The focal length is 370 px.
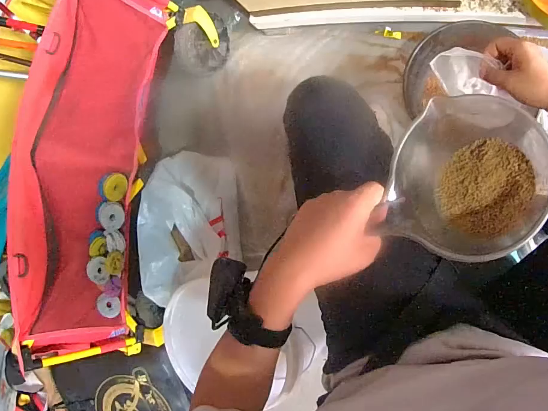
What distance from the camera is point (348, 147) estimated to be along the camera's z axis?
46.5cm

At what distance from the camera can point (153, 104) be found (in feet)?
4.39

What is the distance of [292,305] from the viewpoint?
1.102ft

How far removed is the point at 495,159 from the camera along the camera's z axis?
13.91 inches

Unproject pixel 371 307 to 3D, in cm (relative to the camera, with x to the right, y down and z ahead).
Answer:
(11.2, 12.4, 41.8)

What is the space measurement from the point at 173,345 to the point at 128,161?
43.5cm

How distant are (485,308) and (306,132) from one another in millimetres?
328

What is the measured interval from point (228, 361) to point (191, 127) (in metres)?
1.04

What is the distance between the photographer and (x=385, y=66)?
0.90 metres

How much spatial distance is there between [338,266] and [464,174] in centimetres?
19.2

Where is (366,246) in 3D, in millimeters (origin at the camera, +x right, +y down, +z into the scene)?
(86, 40, 341)

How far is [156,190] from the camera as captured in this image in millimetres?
1002

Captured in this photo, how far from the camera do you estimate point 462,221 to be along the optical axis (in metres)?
0.38

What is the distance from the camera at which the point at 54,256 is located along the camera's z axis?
0.70 m

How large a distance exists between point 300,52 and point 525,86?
830mm

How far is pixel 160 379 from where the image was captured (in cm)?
105.6

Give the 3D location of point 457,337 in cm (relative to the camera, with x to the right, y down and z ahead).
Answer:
(20.2, 16.0, 36.8)
